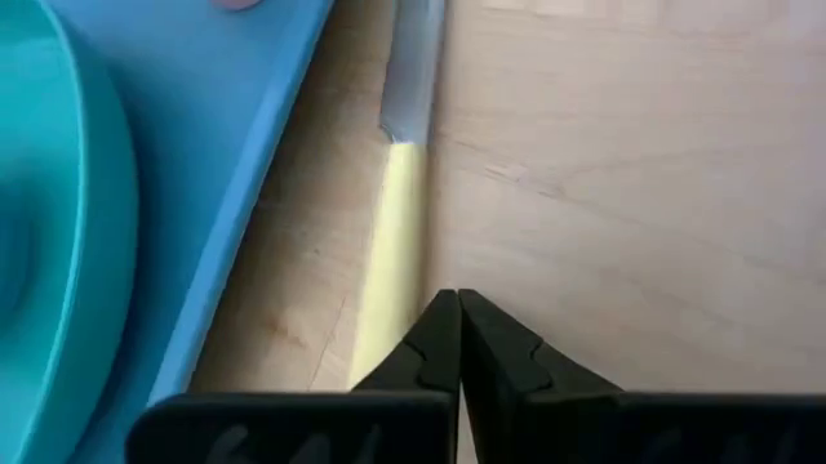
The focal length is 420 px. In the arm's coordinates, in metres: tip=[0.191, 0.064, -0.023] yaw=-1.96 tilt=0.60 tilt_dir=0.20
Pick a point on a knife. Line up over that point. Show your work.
Knife: pixel (392, 221)
Where the gripper would land: (454, 304)
Offset right in the picture ≈ -0.012 m
Offset up in the picture ≈ 0.021 m
Picture right, in the arm's axes = (cos(yaw), sin(yaw)) = (cos(-1.96), sin(-1.96)) = (-0.379, -0.925)
Picture up, in the arm's axes = (-sin(yaw), cos(yaw)) = (0.925, -0.379)
Move = offset right * picture right + offset up * picture up = -0.012 * (-0.379, -0.925) + 0.021 * (0.925, -0.379) = (0.024, 0.003) m
Goal = tip + move = (0.191, 0.064) + (0.024, 0.003) = (0.215, 0.067) m
Length of the move = sqrt(0.024^2 + 0.003^2) = 0.024 m
Already lined up (within 0.02 m)? 0.024 >= 0.02, so no
